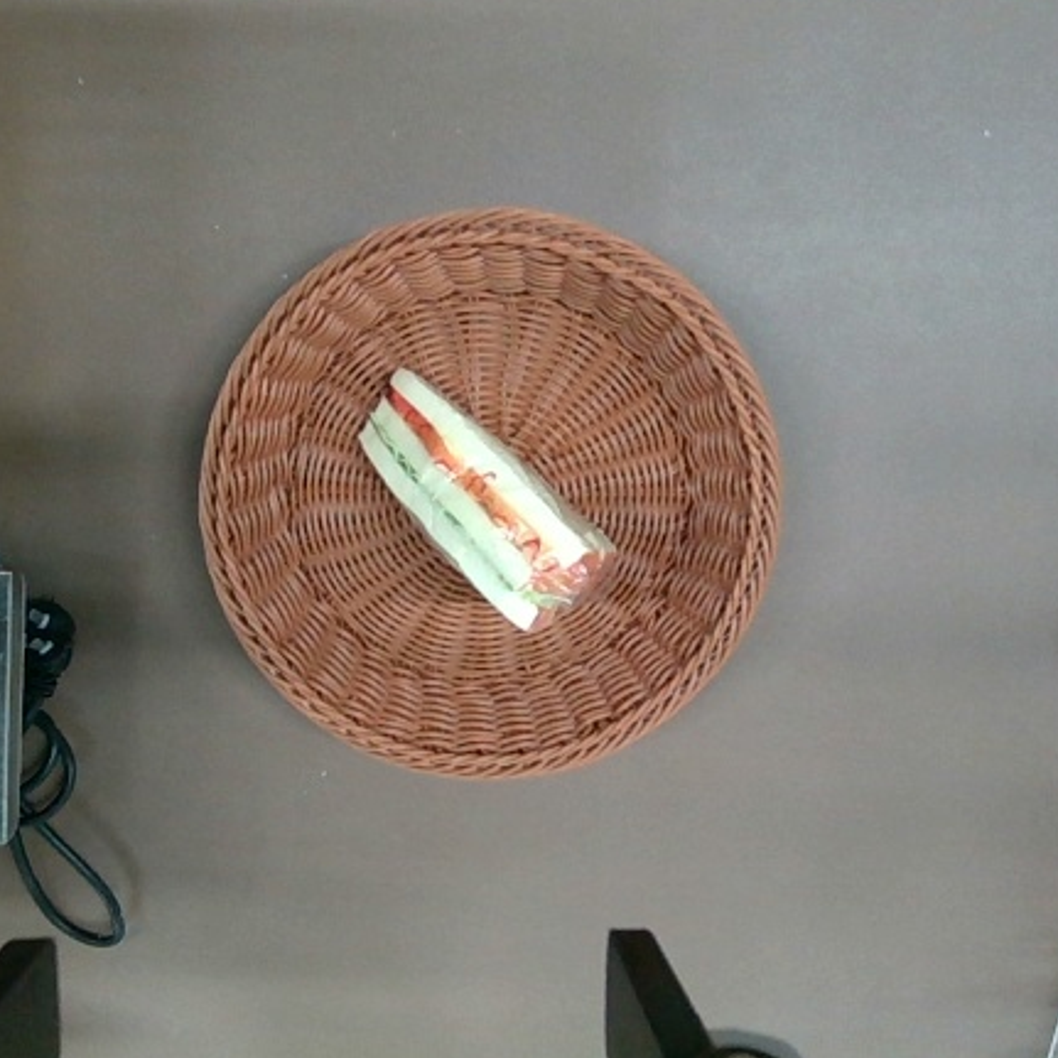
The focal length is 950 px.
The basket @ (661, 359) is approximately 11.5 inches in width.
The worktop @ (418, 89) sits 18.9 inches from the camera.
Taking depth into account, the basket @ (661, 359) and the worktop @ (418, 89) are 7.2 inches apart.
